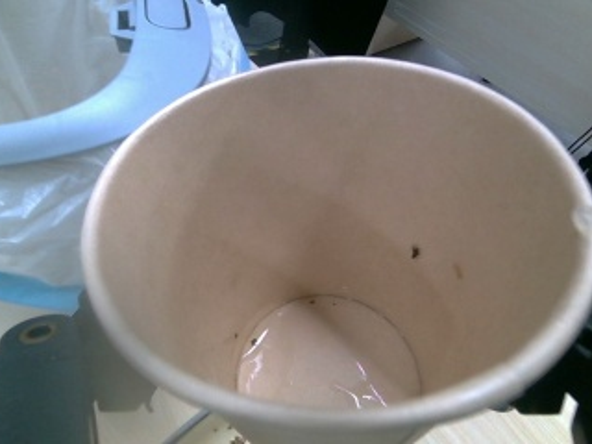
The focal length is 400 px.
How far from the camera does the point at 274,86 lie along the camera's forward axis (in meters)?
0.10

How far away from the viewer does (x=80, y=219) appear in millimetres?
170

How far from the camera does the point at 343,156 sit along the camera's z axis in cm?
12.0

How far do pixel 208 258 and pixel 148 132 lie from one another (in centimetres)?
4.6

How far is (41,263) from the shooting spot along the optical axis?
0.18 metres

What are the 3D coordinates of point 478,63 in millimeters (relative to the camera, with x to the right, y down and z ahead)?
(665, -580, 1500)

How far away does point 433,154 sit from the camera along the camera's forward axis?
9.9 centimetres

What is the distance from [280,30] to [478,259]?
195.2 centimetres

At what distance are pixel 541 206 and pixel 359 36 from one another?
4.811ft

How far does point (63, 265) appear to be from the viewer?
188mm

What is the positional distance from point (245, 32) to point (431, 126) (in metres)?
1.88

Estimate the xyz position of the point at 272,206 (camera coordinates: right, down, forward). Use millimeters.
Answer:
(-8, -5, 133)

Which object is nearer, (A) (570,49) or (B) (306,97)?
(B) (306,97)

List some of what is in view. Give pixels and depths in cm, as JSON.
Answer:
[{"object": "inner wall", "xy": [415, 250], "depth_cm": 12.7}]

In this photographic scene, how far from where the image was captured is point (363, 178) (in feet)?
0.41

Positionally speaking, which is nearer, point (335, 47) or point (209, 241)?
point (209, 241)

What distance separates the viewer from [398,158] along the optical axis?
0.11 meters

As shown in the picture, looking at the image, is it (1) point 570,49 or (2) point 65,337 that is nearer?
(2) point 65,337
